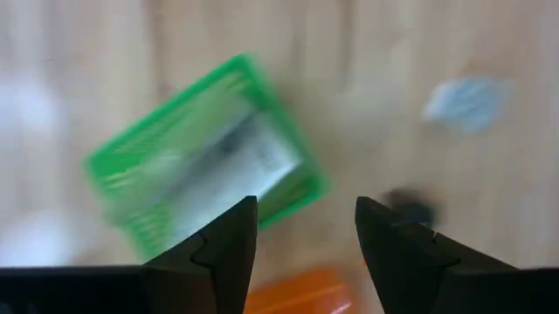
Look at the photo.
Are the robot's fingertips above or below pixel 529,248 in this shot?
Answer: above
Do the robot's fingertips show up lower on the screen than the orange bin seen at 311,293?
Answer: no
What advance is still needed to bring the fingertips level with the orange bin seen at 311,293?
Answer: 10.2cm
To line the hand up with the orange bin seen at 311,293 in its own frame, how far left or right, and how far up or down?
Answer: 1.6cm to the right / 14.5cm down
